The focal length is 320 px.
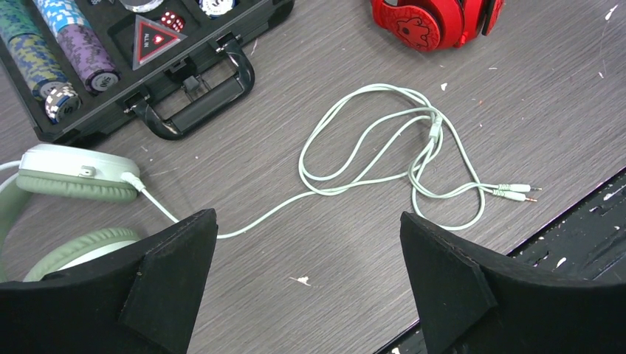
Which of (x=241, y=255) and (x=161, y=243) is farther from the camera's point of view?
(x=241, y=255)

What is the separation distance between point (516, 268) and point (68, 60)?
455 mm

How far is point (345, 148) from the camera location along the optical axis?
37.3 centimetres

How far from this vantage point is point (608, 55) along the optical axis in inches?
15.03

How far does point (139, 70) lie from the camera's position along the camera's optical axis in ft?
1.15

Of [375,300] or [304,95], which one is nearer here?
[375,300]

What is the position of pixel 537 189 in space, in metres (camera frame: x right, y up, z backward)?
(0.250, -0.011, -0.351)

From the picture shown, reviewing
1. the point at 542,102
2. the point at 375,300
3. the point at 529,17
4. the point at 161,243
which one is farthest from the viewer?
the point at 529,17

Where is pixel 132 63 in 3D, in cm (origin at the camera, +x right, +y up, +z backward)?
(-20.7, 13.2, -36.2)

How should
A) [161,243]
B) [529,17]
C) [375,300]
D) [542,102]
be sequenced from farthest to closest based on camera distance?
[529,17], [542,102], [375,300], [161,243]

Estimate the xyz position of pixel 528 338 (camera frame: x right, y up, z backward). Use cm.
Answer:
(4.2, -3.1, -6.2)

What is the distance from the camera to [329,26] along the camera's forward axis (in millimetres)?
410

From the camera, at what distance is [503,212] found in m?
0.35

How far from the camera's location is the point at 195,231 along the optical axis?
116 mm

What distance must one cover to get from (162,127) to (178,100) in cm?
4.6

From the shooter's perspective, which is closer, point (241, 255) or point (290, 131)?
point (241, 255)

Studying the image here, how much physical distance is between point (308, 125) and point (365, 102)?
0.240 feet

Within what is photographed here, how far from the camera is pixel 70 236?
14.43 inches

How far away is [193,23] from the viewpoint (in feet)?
1.21

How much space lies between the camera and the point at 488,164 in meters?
0.36

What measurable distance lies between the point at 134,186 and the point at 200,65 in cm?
15.8

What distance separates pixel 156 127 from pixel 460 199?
350 millimetres
